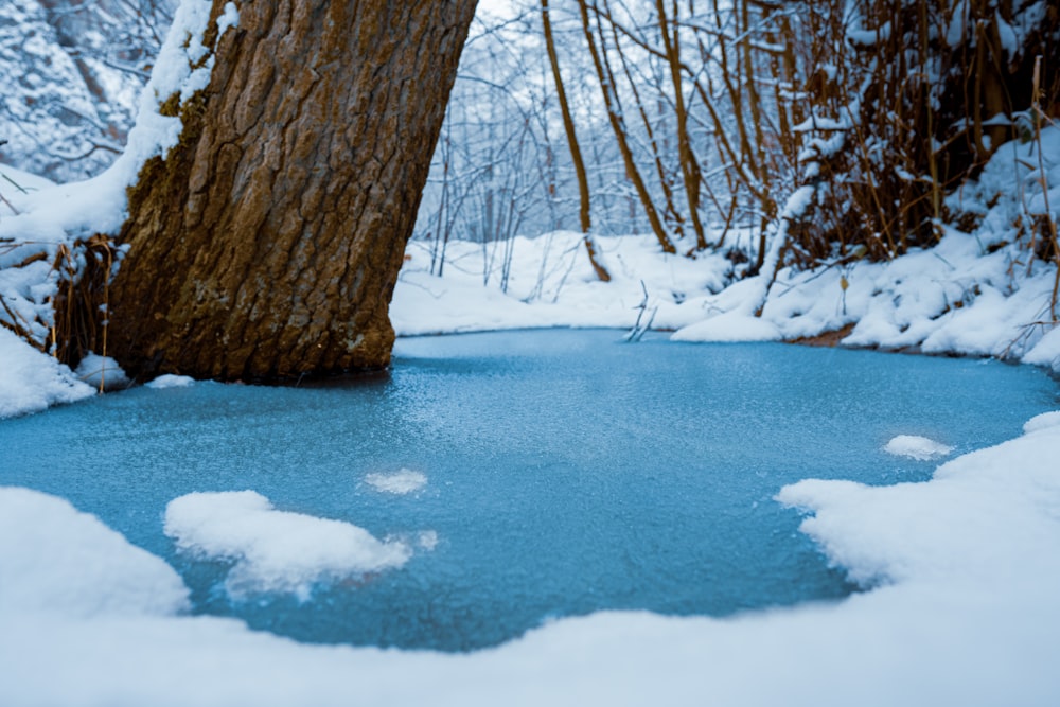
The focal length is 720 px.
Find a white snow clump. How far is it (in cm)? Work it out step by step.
Location: (275, 544)
Edge pixels: (166, 523), (404, 563)
Span in the image = √((404 − 166)² + (563 − 523)²) = 241 px
Real span ≈ 36.0 cm
Depth = focal length × real span ÷ span in the image = 720 × 36.0 ÷ 241 = 107.6 cm
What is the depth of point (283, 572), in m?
1.020
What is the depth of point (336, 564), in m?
1.034
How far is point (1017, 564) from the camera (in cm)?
97.4
